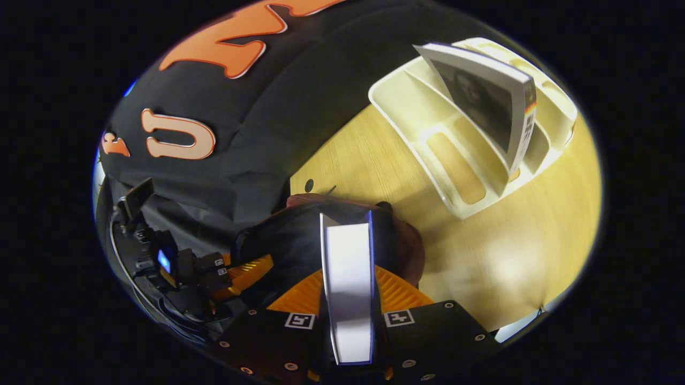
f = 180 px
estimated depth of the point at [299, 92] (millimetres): 334
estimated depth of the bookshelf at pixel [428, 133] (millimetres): 321
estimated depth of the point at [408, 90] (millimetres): 223
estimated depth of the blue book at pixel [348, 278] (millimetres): 109
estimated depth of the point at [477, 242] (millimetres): 233
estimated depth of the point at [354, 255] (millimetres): 116
